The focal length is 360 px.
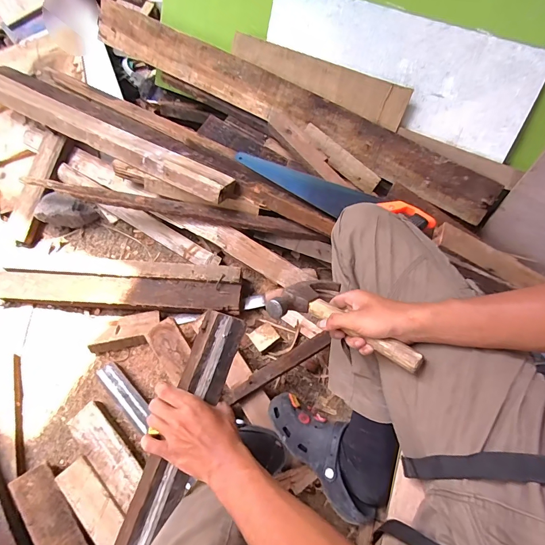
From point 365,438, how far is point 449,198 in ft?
1.77

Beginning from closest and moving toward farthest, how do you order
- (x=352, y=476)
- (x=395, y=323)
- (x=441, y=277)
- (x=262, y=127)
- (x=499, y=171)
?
1. (x=395, y=323)
2. (x=441, y=277)
3. (x=352, y=476)
4. (x=499, y=171)
5. (x=262, y=127)

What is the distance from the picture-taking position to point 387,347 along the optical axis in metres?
0.45

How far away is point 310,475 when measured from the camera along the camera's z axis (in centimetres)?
66.2

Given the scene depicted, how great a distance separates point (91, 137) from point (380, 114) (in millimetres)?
649

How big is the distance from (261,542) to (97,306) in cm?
64.6

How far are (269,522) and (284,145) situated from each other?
738 millimetres

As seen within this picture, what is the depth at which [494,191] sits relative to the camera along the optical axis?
0.74 m

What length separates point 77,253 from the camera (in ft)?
2.91

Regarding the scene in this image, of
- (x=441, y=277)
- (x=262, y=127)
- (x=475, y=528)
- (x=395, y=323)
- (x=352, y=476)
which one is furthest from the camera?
(x=262, y=127)

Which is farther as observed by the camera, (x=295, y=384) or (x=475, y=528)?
(x=295, y=384)

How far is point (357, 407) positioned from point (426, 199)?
1.602 ft

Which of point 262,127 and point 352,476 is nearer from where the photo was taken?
point 352,476

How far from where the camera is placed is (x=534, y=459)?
0.32 meters

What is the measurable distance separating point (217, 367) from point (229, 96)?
0.68 meters

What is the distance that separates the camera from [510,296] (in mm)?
397

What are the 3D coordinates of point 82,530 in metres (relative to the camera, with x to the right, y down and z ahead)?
(-0.327, 0.446, 0.639)

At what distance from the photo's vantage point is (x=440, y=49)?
0.74 metres

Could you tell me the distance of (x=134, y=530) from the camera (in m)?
0.44

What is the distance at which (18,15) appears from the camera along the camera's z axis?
3.601 feet

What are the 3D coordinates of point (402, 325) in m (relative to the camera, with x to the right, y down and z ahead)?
(0.161, 0.065, 0.435)

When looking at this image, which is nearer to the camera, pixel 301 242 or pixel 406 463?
pixel 406 463

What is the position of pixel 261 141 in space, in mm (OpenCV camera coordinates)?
(-24, -318, 874)
